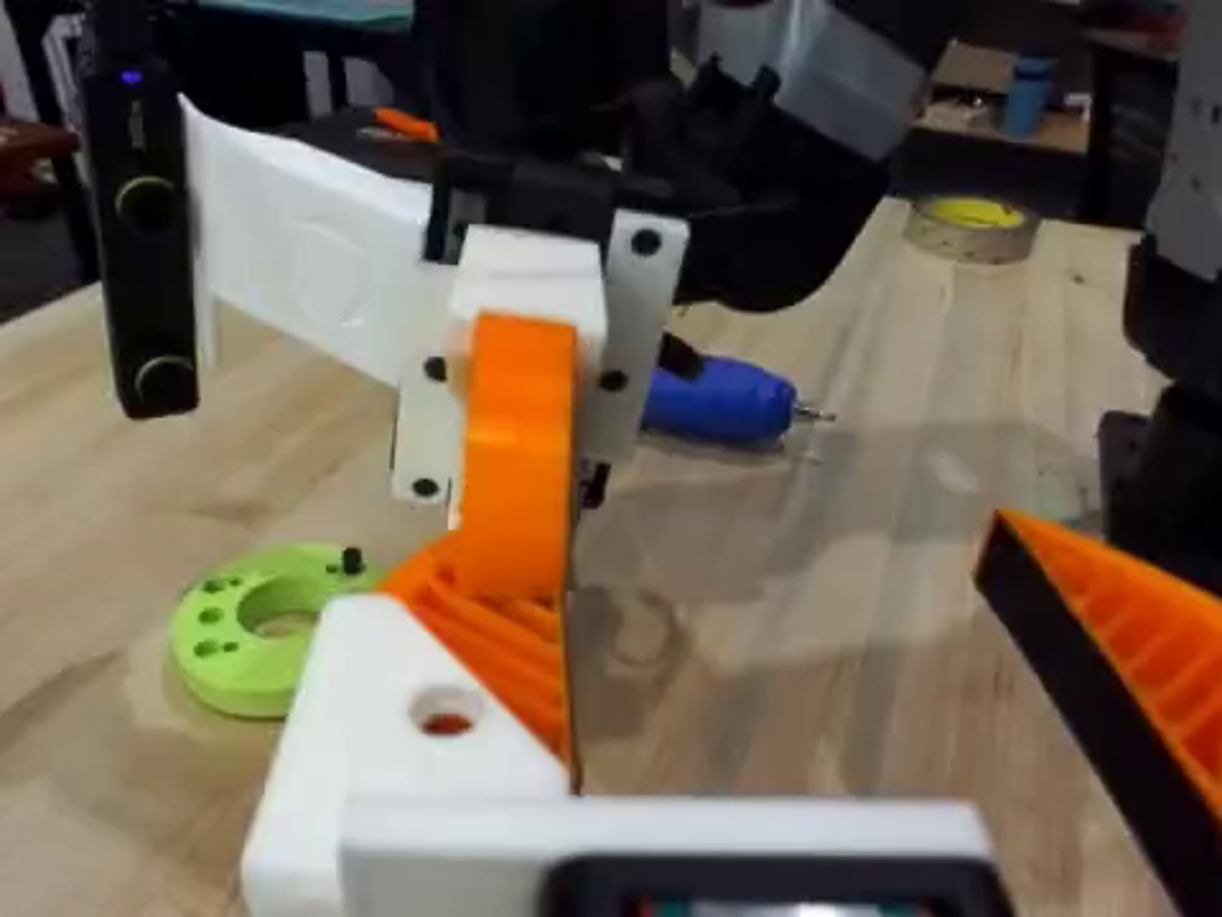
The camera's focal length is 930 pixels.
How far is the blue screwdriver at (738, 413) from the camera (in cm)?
51.7
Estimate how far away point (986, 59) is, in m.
2.067
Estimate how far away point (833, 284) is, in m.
0.728
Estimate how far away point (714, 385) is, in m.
0.507
